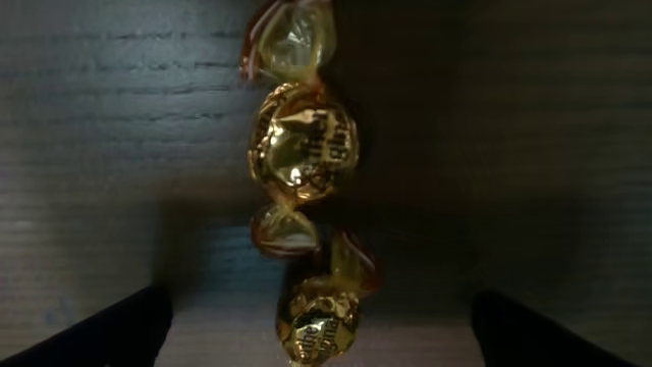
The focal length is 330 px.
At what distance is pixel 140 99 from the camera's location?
72 millimetres

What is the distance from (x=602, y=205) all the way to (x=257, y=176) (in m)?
0.089

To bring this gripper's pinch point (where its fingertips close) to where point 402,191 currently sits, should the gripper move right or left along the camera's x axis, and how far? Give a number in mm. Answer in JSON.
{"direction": "right", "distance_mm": 19}

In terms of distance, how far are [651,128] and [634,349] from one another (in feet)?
0.250

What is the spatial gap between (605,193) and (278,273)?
88mm

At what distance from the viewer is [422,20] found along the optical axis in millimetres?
68

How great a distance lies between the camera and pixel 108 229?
3.36 inches

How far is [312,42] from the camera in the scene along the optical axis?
2.47 inches

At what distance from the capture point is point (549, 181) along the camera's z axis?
0.083m

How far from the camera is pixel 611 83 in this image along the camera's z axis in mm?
74

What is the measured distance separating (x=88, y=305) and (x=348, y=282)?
2.99 inches

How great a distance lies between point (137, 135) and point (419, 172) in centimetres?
6.6

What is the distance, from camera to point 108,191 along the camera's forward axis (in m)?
0.081

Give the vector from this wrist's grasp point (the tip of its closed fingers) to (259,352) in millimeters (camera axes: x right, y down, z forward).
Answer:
(-21, 22, 5)

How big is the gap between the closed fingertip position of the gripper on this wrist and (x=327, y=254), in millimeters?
20

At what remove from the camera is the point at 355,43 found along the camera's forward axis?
69 millimetres

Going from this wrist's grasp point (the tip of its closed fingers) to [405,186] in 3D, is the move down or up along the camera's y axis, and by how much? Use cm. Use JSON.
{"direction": "up", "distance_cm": 3.1}

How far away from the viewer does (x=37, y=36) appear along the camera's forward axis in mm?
67

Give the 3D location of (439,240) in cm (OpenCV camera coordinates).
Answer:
(3.1, 1.4, 8.9)

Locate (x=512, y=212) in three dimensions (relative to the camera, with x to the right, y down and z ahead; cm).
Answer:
(4.9, 0.7, 8.7)

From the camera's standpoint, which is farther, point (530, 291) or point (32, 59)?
point (530, 291)

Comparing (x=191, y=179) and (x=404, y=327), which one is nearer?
(x=191, y=179)

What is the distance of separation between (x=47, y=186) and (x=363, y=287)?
8.1 cm

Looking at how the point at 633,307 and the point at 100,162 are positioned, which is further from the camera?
the point at 633,307

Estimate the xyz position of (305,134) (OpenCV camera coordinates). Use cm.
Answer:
(-0.4, -1.0, 6.4)
